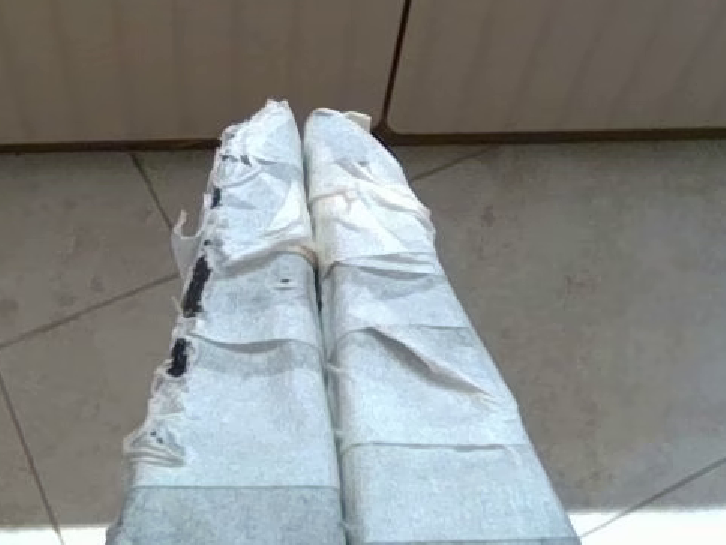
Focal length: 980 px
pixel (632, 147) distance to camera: 100.0cm
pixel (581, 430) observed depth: 83.3cm
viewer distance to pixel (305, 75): 82.7cm
